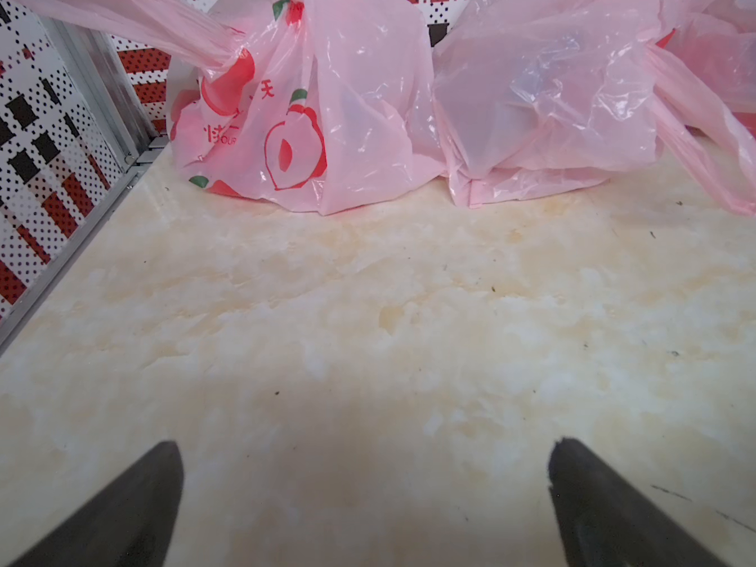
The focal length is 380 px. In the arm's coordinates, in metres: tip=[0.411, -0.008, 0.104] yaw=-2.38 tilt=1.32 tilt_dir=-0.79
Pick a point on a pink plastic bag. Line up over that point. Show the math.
Pink plastic bag: pixel (560, 94)
Going straight down, the gripper lands at: (382, 555)
Gap right in the image ≈ 0.121 m
Gap up in the image ≈ 0.192 m
Image right, in the arm's axes = (cos(yaw), sin(yaw)) = (cos(-2.38), sin(-2.38)) = (-0.724, -0.690)
Image up, in the arm's axes = (-sin(yaw), cos(yaw)) = (0.690, -0.724)
Move = gap right * image right + gap up * image up = 0.121 * (-0.724, -0.690) + 0.192 * (0.690, -0.724) = (0.045, -0.222) m
New position = tip + move = (0.411, -0.008) + (0.045, -0.222) = (0.456, -0.230) m
Length of the move = sqrt(0.045^2 + (-0.222)^2) = 0.227 m
Already lined up (within 0.02 m)? 0.227 >= 0.02, so no
